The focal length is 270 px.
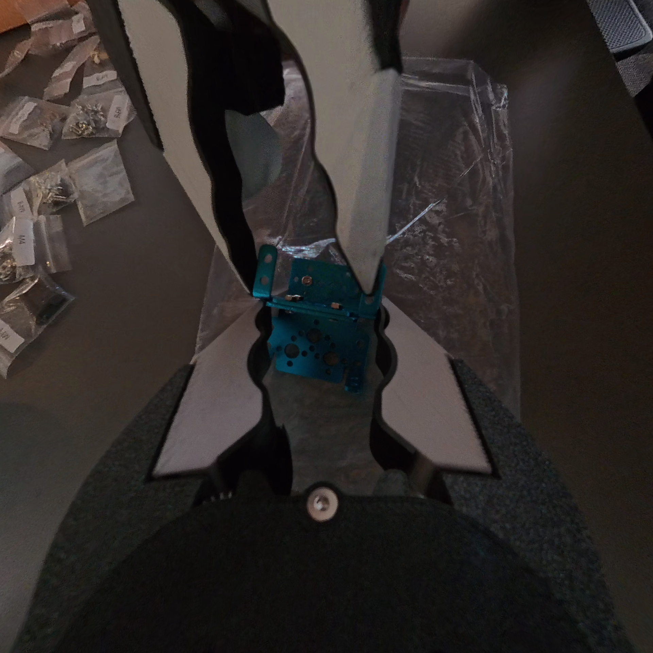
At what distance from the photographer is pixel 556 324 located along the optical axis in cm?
14.2

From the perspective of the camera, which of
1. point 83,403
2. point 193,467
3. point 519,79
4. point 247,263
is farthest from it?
point 519,79

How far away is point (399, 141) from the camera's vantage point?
17.9cm

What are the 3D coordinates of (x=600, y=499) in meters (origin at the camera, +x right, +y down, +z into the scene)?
(0.122, 0.077, 0.123)

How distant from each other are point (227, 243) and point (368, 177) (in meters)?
0.062

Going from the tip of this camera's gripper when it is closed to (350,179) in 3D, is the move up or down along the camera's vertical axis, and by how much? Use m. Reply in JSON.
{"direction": "up", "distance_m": 0.029}

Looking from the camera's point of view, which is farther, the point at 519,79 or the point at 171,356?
the point at 519,79

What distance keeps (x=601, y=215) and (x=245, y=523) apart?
0.222 m

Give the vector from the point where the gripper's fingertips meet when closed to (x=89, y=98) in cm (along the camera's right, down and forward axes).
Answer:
(-18.4, -16.2, 6.0)

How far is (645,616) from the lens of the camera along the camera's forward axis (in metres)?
0.112

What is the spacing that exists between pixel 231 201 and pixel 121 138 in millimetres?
170

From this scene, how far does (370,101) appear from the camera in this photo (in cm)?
6.9

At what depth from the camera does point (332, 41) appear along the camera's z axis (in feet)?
0.219

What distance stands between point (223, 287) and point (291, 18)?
4.87 inches

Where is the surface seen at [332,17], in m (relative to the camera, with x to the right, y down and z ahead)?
(0.001, -0.073, 0.064)

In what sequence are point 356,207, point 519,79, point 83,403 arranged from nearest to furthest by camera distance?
point 356,207 → point 83,403 → point 519,79

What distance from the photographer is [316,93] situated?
0.241ft

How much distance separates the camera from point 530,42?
0.187 meters

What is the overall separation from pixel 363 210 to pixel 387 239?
0.083 m

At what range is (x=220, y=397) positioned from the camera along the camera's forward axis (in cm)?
7.8

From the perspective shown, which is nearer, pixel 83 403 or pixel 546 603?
pixel 546 603

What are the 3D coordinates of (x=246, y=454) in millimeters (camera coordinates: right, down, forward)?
(-20, 32, 67)

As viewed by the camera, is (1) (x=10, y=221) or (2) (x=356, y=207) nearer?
(2) (x=356, y=207)

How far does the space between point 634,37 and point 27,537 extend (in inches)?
26.81

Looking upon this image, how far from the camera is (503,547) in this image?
0.046 metres

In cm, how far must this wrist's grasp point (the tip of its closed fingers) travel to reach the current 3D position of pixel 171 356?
9.6

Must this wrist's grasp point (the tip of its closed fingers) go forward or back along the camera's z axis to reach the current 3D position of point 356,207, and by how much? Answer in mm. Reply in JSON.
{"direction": "back", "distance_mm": 69}
